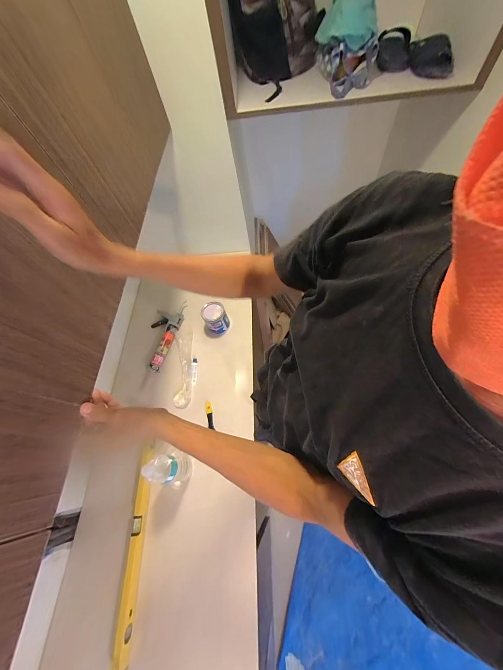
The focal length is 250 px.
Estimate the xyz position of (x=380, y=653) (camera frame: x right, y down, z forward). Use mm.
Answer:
(629, 1507, 1209)

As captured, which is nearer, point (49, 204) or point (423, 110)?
point (49, 204)

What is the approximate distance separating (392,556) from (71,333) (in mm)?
478

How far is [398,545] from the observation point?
19.4 centimetres

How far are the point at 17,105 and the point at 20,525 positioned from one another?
1.705 ft

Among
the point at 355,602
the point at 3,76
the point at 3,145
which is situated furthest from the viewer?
the point at 355,602

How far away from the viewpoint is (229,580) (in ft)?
2.93

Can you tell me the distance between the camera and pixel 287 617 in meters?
1.33

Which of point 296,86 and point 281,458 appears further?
point 296,86

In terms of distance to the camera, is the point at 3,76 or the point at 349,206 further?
the point at 3,76

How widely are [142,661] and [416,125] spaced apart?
208.6 centimetres

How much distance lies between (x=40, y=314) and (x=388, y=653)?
2014 mm

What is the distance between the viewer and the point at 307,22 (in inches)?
38.30

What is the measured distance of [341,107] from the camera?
882 mm

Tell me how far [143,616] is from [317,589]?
1.02 metres

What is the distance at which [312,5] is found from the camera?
0.99m

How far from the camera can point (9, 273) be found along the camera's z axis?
31.8cm

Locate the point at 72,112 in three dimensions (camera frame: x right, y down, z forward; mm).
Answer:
(-291, -371, 408)

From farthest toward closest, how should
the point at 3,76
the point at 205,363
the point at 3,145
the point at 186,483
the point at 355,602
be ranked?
the point at 355,602 > the point at 205,363 > the point at 186,483 > the point at 3,76 > the point at 3,145

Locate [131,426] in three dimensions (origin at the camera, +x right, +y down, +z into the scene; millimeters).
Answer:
(-188, 144, 418)

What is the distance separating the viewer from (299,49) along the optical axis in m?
0.95

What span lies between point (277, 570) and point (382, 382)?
1689 mm

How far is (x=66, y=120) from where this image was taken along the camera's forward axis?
397 mm
